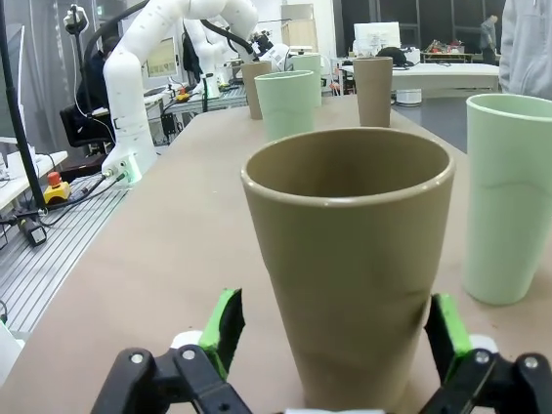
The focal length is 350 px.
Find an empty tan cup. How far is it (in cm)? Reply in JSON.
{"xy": [347, 248], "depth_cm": 11.3}
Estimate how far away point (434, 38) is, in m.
5.800
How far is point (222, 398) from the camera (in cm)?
7.4
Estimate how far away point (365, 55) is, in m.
5.052
